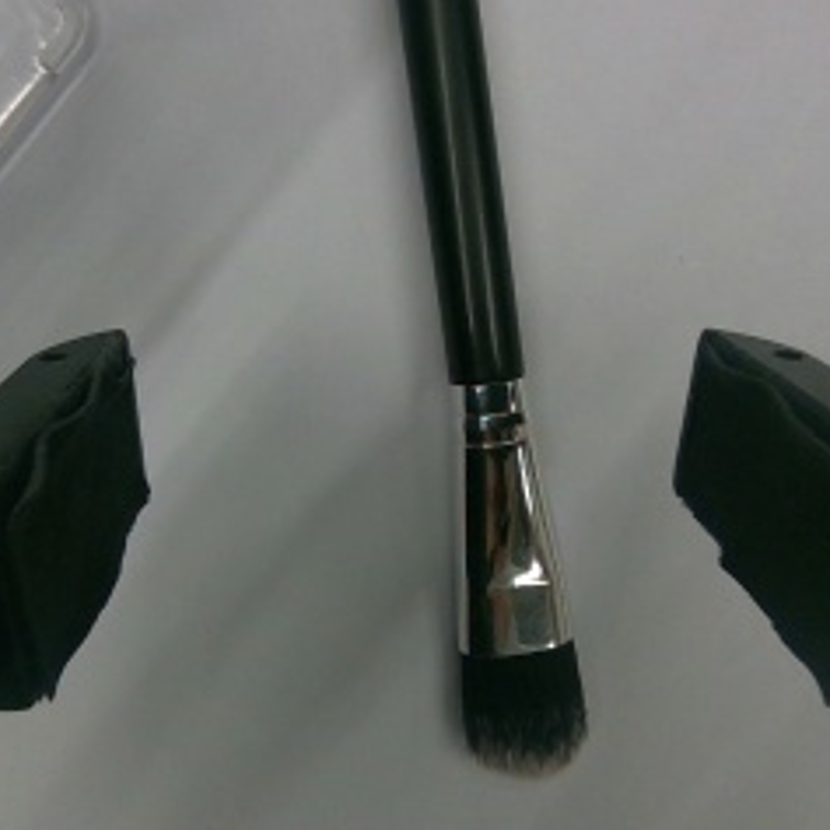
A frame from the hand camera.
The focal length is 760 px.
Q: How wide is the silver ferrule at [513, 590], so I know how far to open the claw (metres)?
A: 0.014 m.
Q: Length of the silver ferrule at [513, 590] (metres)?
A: 0.045 m.
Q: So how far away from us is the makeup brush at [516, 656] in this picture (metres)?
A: 0.126 m.
